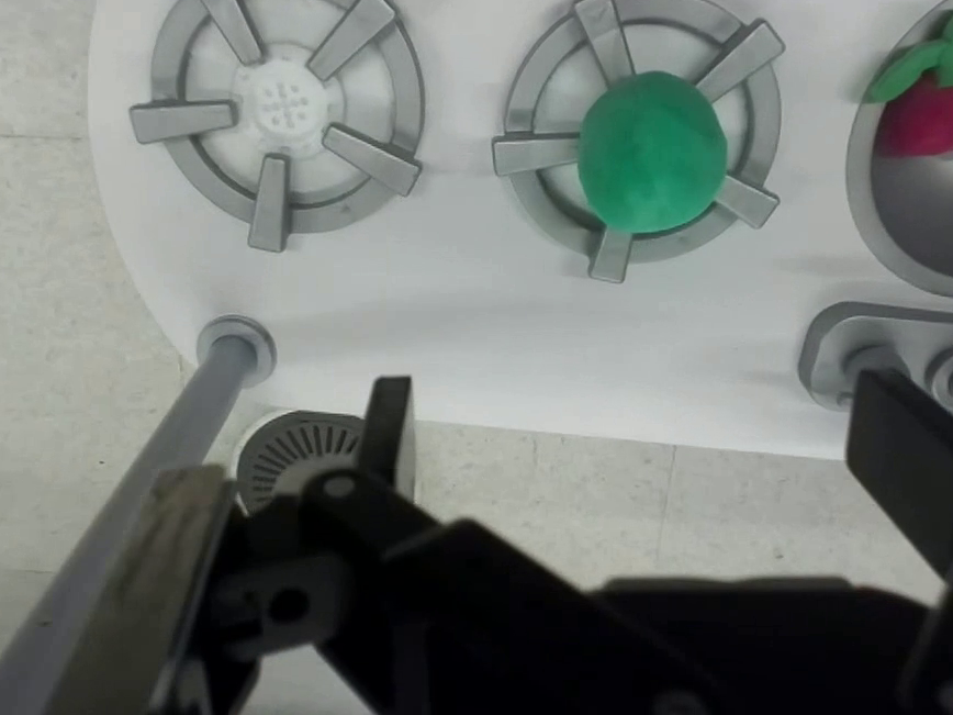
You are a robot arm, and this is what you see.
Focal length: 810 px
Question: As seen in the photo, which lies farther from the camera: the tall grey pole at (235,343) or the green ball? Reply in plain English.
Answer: The tall grey pole is further away.

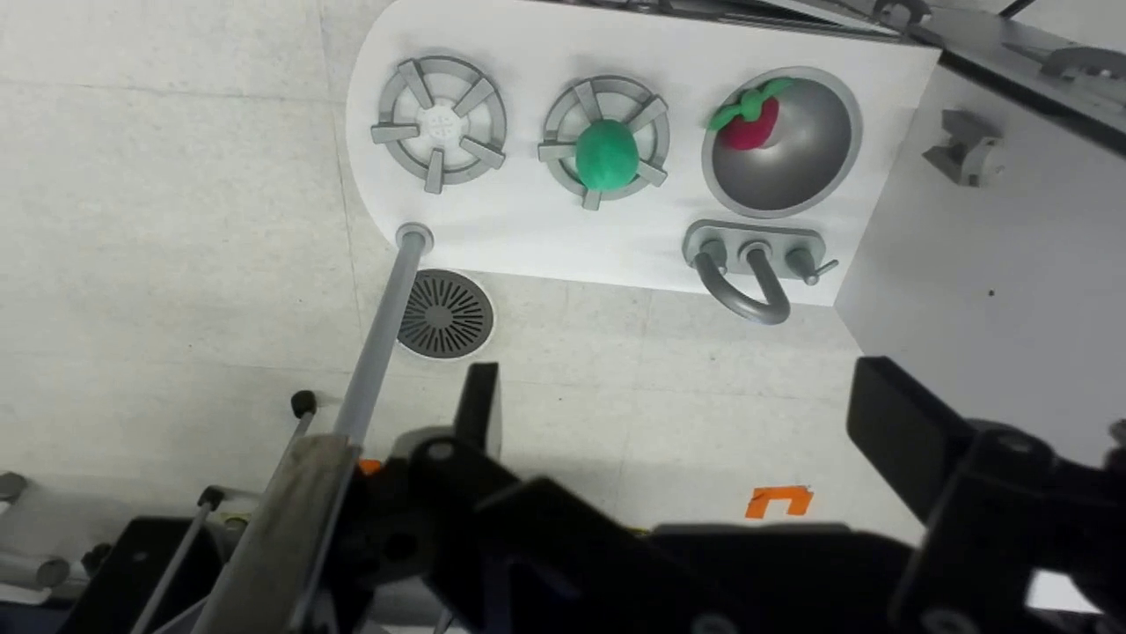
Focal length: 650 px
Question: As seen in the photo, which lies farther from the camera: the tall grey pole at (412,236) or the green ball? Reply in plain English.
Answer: The tall grey pole is further away.

